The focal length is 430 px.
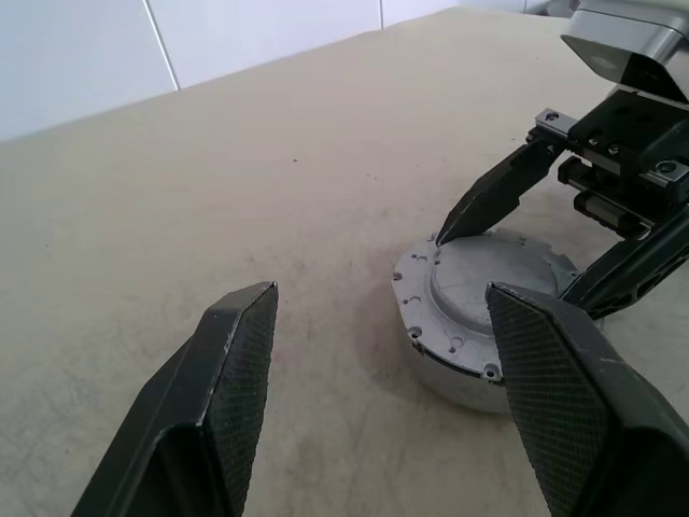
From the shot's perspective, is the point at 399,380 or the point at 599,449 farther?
the point at 399,380

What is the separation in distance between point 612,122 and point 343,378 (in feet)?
0.528

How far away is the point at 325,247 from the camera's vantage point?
0.893 feet

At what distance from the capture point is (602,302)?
156mm

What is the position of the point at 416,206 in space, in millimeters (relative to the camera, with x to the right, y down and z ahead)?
(51, -38, 296)

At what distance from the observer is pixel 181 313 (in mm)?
240

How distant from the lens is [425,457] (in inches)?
6.55

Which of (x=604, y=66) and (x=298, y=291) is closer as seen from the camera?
(x=604, y=66)

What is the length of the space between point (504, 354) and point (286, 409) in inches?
4.73

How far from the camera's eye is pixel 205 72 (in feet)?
1.972

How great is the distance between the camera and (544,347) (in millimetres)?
75

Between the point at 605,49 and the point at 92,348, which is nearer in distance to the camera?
the point at 605,49

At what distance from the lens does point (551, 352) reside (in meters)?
0.072

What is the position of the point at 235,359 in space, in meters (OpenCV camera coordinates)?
(-0.018, 0.017, 0.070)

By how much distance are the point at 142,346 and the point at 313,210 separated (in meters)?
0.144

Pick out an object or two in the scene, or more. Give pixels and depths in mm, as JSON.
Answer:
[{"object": "housing", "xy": [473, 366], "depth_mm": 162}]

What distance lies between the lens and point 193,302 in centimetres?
24.6

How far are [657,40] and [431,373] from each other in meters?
0.142
